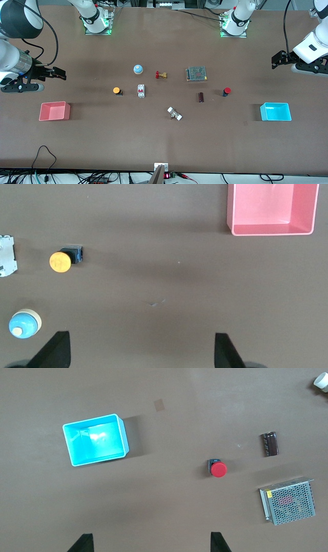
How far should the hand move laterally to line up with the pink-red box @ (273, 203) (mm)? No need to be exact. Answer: right 237
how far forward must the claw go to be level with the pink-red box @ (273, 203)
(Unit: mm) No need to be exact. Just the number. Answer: 337
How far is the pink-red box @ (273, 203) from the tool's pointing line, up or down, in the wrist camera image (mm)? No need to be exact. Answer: up 113
